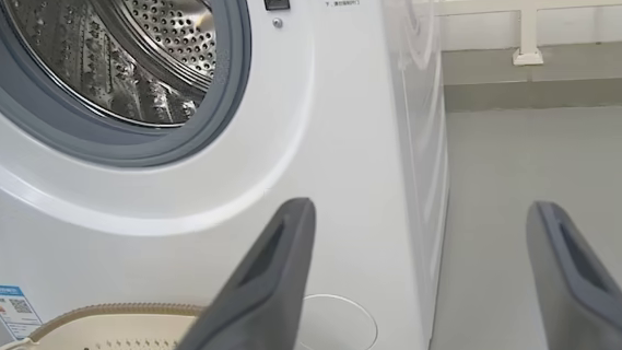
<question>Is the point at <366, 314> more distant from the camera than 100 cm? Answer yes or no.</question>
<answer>No</answer>
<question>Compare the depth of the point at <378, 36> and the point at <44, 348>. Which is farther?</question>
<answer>My answer is the point at <44, 348>.</answer>
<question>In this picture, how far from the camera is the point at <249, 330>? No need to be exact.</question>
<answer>About 7 cm from the camera.</answer>
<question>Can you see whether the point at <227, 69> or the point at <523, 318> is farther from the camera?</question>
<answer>The point at <523, 318>, I'd say.</answer>
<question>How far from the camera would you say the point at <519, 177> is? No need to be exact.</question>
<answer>Looks like 93 cm.</answer>
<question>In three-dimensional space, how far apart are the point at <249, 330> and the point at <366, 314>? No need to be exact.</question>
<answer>Looks like 55 cm.</answer>
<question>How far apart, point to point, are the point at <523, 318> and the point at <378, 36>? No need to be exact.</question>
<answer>Looks like 44 cm.</answer>
